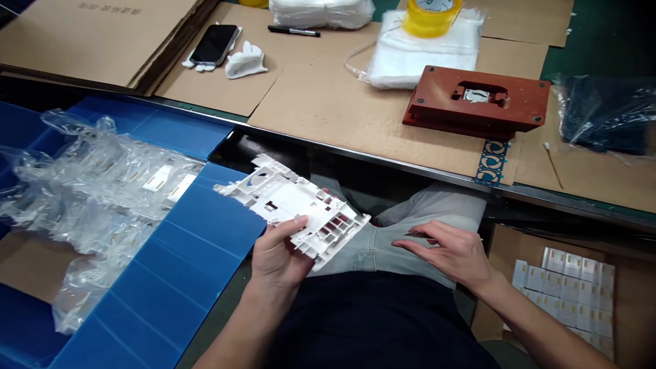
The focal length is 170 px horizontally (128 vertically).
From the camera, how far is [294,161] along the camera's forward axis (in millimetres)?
1064

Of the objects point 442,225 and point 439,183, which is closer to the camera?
point 442,225

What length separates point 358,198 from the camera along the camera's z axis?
3.151 ft

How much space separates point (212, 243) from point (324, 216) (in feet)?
0.858

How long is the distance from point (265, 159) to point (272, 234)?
12.4 centimetres

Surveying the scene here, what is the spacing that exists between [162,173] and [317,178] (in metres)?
0.481

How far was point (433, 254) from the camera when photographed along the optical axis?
0.686ft

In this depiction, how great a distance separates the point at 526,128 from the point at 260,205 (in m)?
0.443

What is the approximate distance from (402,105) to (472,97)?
120mm

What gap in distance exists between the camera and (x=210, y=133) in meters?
0.438

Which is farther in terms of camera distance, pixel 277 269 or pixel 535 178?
pixel 535 178

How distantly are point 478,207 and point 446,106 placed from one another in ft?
1.002

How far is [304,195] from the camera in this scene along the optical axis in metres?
0.225

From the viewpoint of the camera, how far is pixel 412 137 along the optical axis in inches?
12.34

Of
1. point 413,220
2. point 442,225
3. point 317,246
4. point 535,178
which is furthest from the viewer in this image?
point 413,220

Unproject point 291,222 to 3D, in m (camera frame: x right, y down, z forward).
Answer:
(-0.039, 0.057, 0.193)

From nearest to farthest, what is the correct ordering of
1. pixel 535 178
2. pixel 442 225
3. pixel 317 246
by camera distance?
pixel 317 246
pixel 442 225
pixel 535 178

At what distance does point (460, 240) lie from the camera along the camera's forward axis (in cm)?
18.7

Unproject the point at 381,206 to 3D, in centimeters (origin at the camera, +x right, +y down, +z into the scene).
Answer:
(30.5, 16.7, 90.8)

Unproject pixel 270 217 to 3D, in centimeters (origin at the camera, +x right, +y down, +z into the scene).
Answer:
(-6.9, 5.3, 21.4)

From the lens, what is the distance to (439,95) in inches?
10.08

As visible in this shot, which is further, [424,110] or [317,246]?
[424,110]

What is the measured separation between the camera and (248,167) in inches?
48.65
